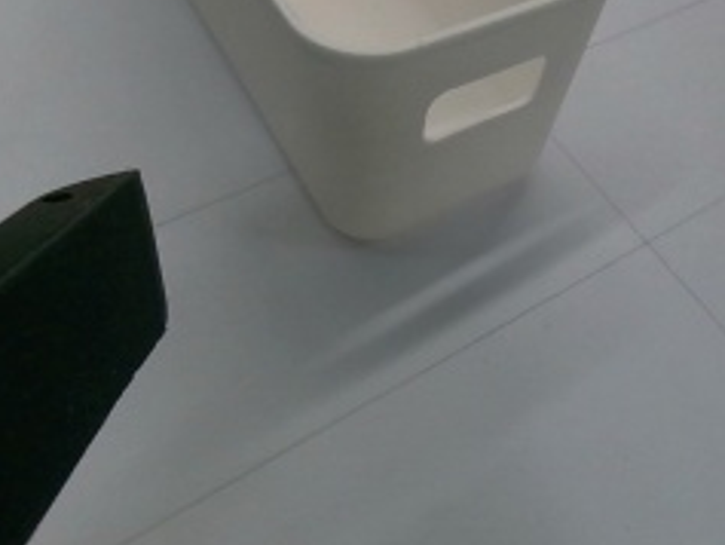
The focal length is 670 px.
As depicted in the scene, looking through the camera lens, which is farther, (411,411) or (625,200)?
(625,200)

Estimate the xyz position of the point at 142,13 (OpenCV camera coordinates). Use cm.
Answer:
(-9.4, -11.1, 29.5)

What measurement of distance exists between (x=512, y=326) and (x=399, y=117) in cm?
8.5

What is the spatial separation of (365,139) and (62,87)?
15.6cm

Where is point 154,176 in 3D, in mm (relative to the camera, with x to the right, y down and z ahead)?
(-74, -35, 251)

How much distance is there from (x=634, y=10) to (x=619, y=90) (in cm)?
5.5

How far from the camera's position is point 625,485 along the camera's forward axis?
19.1 cm

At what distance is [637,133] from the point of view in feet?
0.850

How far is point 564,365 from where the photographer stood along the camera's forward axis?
0.692 ft

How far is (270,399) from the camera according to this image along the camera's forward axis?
0.684ft

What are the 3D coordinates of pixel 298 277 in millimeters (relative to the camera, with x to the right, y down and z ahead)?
(-21, 1, 230)

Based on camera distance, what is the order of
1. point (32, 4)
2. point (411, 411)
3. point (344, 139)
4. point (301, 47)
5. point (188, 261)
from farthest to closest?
point (32, 4)
point (188, 261)
point (411, 411)
point (344, 139)
point (301, 47)

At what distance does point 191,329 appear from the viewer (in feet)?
0.724

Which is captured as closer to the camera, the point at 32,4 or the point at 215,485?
the point at 215,485

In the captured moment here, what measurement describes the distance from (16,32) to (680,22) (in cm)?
29.1

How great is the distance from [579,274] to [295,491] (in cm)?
11.8

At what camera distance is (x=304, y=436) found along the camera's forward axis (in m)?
0.202

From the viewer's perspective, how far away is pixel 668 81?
274 mm

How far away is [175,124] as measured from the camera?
0.264 m

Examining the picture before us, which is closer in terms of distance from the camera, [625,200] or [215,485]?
[215,485]

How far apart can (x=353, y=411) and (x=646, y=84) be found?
18.9 centimetres

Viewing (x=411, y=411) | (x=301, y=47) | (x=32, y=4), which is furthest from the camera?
(x=32, y=4)

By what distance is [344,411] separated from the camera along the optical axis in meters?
0.206
